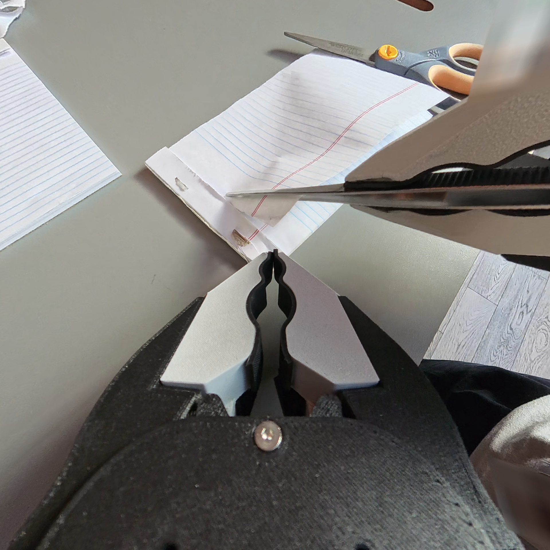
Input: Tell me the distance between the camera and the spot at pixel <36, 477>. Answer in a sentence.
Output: From where the picture was taken, the spot at pixel <36, 477> is about 12 centimetres away.
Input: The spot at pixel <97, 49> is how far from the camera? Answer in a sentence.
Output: The spot at pixel <97, 49> lies at roughly 22 centimetres from the camera.
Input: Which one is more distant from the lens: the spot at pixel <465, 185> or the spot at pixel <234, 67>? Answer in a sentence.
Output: Between the spot at pixel <234, 67> and the spot at pixel <465, 185>, the one that lies farther from the camera is the spot at pixel <234, 67>.
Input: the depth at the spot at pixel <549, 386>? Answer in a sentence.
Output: In camera coordinates, the spot at pixel <549, 386> has a depth of 27 centimetres.
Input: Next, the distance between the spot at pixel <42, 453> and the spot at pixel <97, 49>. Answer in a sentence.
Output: distance from the spot at pixel <42, 453> to the spot at pixel <97, 49> is roughly 33 centimetres
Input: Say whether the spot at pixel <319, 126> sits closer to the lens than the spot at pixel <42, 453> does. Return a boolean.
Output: false
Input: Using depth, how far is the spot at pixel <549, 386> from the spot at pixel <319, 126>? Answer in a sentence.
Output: The estimated distance from the spot at pixel <319, 126> to the spot at pixel <549, 386> is 39 centimetres.
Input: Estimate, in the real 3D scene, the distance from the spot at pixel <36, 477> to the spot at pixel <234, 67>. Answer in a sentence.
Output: The direct distance between the spot at pixel <36, 477> and the spot at pixel <234, 67> works out to 33 centimetres.
